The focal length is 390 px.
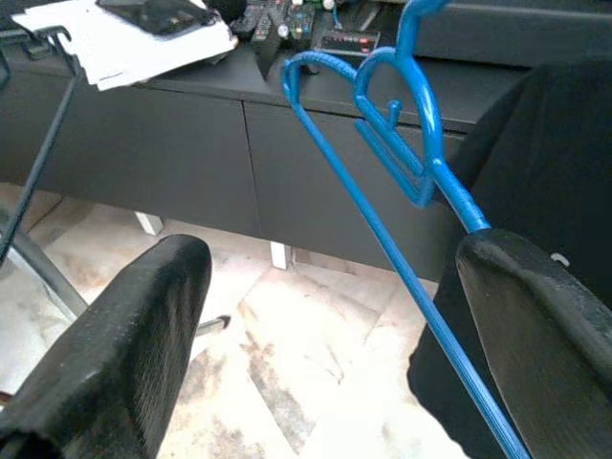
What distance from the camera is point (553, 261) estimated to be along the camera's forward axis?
0.250ft

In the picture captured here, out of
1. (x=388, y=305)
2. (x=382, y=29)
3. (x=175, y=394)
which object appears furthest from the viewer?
(x=388, y=305)

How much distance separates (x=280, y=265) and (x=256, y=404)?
0.344 m

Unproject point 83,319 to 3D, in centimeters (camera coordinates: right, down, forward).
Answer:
(-3.7, 1.5, 6.3)

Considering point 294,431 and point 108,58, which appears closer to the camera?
point 108,58

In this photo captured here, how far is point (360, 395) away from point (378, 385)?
45 millimetres

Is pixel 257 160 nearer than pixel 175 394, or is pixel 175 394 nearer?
pixel 175 394

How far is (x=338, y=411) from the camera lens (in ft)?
2.645

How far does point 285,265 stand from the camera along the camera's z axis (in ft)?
3.341

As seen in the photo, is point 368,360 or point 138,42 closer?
point 138,42

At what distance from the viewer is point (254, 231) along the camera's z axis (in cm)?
81.7

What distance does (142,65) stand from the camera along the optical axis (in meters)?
0.576

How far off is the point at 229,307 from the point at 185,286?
36.17 inches

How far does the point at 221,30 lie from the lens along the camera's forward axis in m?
0.610

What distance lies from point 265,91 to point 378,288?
60.7cm

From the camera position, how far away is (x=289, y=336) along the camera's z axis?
3.007 ft

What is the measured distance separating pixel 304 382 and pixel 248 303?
9.46 inches

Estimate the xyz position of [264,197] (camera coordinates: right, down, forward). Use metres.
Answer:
(-0.083, -0.060, 0.727)

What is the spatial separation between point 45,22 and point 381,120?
0.711 m

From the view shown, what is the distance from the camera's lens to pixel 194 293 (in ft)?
0.293

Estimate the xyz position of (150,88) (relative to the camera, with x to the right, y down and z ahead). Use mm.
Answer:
(-246, -220, 603)

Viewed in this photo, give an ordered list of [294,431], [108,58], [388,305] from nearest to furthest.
[108,58], [294,431], [388,305]

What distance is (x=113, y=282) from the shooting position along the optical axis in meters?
0.073
